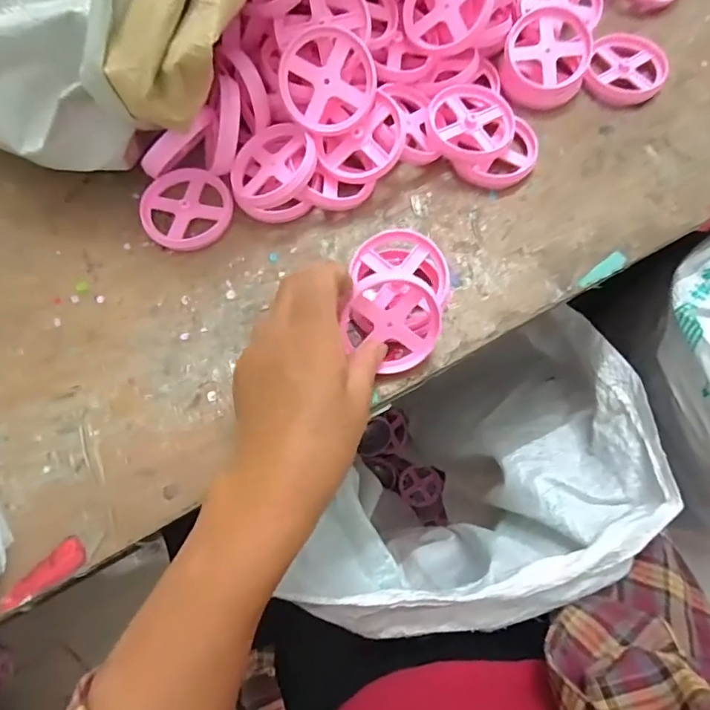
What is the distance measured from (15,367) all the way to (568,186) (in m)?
0.41

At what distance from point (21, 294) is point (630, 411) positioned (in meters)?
0.48

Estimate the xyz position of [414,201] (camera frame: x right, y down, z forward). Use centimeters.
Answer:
(4.4, -11.4, 36.4)

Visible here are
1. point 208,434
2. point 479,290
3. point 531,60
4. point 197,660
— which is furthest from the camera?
point 531,60

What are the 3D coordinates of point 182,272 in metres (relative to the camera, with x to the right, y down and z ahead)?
(-0.122, -0.059, 0.347)

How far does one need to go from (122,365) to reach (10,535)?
0.11 m

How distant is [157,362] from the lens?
0.32 metres

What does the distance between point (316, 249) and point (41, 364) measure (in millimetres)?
199

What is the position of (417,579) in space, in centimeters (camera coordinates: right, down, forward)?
(6.0, 21.4, 46.7)

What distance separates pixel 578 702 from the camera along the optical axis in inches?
9.21

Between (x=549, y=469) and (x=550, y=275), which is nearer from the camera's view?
(x=550, y=275)

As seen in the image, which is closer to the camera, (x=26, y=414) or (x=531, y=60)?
(x=26, y=414)

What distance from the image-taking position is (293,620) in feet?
1.22

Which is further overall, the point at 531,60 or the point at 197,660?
the point at 531,60

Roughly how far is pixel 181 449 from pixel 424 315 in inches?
6.77

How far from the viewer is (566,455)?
44.3 centimetres

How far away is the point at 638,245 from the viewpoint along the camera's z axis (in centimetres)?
34.6

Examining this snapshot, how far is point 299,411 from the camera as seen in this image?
23.1 cm

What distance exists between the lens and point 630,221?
0.35 m

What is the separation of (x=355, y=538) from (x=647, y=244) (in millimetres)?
329

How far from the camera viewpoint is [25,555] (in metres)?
0.28

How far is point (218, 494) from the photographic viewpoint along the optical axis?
23.6 cm

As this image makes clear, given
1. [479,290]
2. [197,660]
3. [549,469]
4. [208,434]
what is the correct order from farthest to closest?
[549,469] > [479,290] > [208,434] > [197,660]
